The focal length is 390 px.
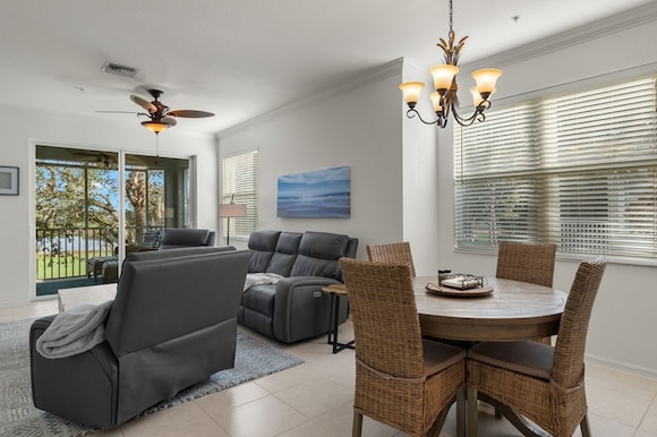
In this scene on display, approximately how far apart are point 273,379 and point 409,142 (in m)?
2.49

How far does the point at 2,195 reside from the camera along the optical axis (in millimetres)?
5208

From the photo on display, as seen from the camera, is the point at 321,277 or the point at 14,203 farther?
the point at 14,203

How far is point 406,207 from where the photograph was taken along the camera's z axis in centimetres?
381

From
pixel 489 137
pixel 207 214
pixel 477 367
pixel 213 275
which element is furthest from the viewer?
pixel 207 214

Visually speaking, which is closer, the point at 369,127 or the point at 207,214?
the point at 369,127

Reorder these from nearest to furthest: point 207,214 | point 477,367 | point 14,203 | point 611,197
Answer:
point 477,367 → point 611,197 → point 14,203 → point 207,214

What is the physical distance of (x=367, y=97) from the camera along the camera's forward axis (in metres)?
4.16

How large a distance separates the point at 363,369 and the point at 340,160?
2.91m

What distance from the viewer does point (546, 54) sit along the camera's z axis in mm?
3351

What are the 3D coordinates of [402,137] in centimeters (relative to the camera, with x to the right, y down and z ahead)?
(73, -79, 379)

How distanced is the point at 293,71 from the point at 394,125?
3.99 ft

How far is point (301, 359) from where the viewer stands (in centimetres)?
327

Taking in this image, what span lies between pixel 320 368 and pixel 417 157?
222 cm

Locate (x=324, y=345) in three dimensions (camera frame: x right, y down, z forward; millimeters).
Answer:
(-34, 1175, 3598)

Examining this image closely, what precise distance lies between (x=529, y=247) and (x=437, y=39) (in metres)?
1.90

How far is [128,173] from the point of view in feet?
20.8

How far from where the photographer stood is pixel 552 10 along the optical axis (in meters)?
2.84

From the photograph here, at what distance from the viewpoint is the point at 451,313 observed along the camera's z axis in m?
1.83

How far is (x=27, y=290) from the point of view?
17.7 ft

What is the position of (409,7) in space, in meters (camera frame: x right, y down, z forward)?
(0.59, -1.53, 2.80)

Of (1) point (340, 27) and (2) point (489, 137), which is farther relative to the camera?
(2) point (489, 137)

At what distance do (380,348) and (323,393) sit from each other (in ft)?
3.25
